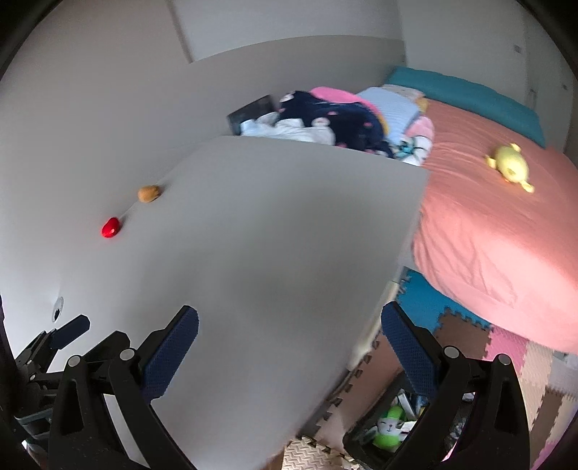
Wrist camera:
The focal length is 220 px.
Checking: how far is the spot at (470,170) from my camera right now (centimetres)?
Its depth is about 61.3 centimetres.
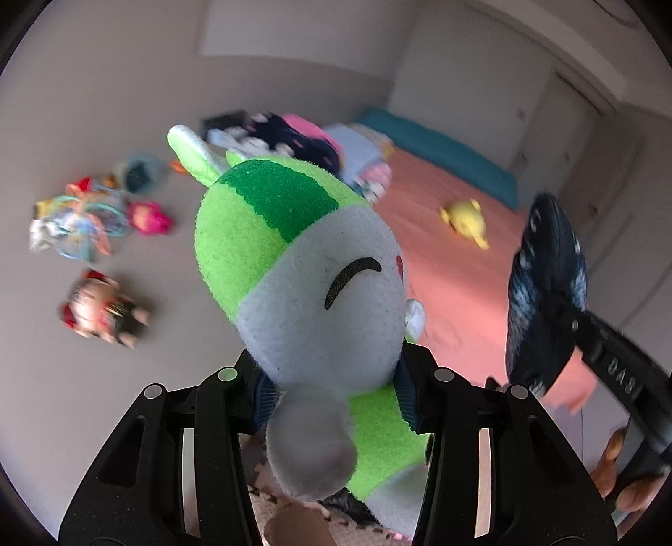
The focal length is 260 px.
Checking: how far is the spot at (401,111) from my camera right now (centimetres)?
Its depth is about 234.1 centimetres.
